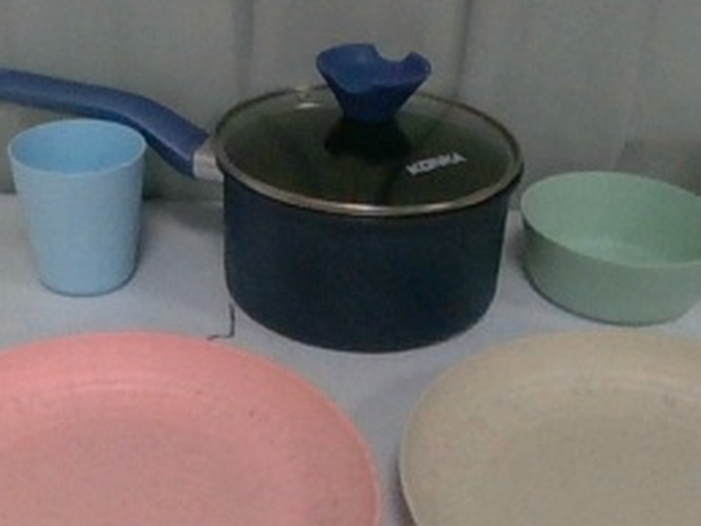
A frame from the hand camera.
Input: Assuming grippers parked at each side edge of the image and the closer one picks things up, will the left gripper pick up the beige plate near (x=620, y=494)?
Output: no
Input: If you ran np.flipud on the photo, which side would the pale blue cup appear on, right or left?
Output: left
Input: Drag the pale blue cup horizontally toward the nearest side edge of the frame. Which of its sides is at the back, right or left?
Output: right
